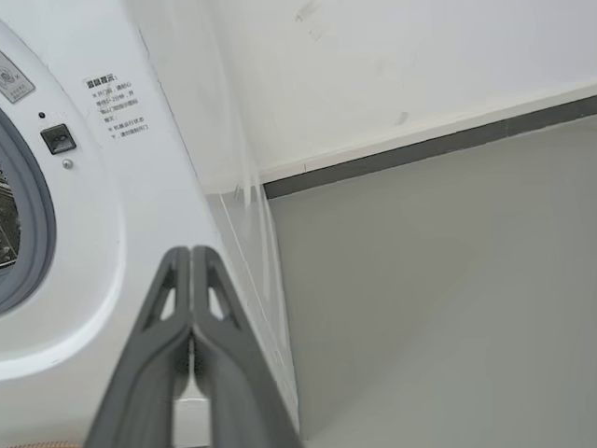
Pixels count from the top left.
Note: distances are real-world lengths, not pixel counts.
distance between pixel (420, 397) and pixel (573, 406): 16.2 cm
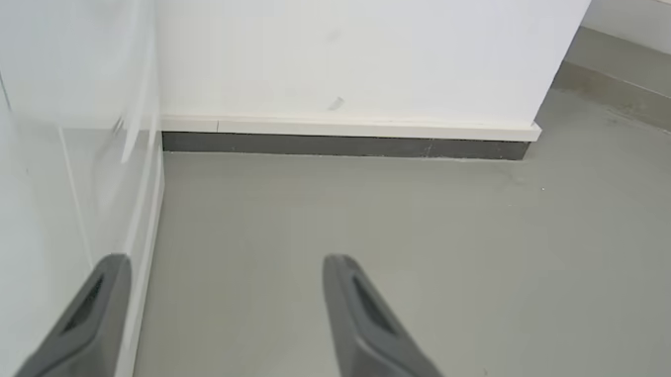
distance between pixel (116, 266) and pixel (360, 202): 78.3 cm
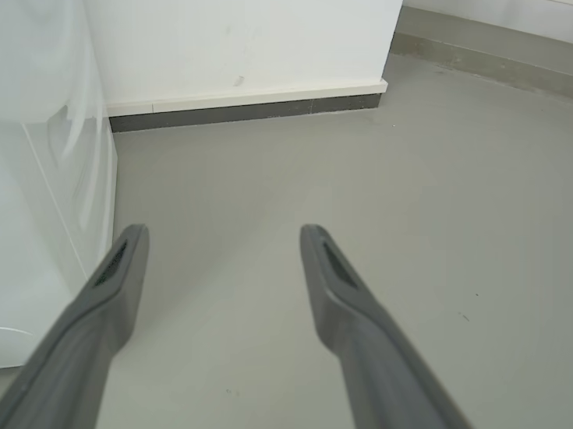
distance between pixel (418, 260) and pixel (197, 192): 42.8 cm
